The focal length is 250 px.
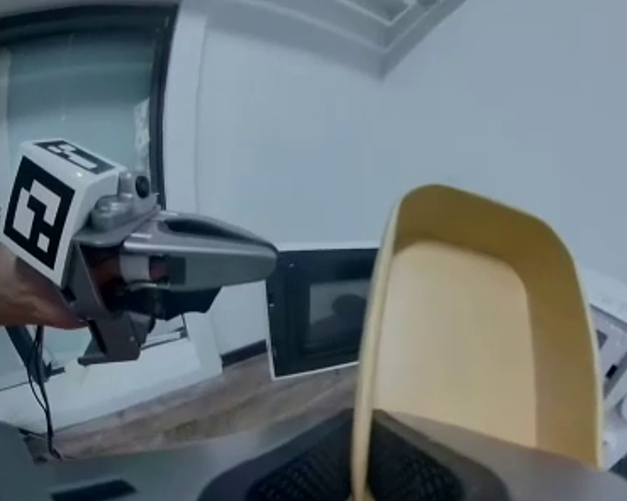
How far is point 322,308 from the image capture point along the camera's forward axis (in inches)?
16.25

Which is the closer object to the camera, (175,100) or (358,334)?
(358,334)

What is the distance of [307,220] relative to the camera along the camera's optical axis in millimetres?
1324

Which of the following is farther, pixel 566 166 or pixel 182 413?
pixel 182 413

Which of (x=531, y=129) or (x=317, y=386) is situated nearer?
(x=531, y=129)

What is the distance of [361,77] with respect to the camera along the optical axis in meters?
1.220

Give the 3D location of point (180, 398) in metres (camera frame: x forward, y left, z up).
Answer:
(1.090, 0.674, -0.692)

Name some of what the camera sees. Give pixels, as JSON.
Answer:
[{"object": "container", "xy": [478, 324]}]

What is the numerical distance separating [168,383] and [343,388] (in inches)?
34.68

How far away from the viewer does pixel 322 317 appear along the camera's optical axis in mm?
419

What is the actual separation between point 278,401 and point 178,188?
1.021 meters

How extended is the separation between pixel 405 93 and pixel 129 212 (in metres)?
1.402

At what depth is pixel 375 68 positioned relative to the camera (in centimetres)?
123.8

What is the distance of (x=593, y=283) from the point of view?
281 mm

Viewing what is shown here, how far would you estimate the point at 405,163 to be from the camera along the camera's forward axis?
1.230 m

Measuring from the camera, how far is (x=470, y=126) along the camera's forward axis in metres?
0.915

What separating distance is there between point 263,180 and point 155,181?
0.501m

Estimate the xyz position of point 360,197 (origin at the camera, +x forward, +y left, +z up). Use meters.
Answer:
(1.448, -0.261, 0.311)
